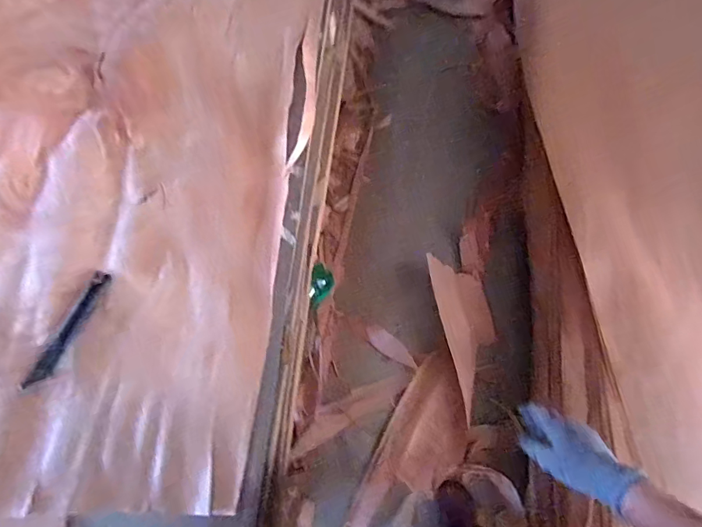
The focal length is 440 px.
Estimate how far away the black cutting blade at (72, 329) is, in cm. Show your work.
Endpoints: (106, 272), (33, 385)
True size ≈ 17.1 cm
Apparent size = √((106 − 33)² + (385 − 272)²) = 135 px
Distance = focal length × true size ÷ apparent size = 440 × 17.1 ÷ 135 = 55.7 cm
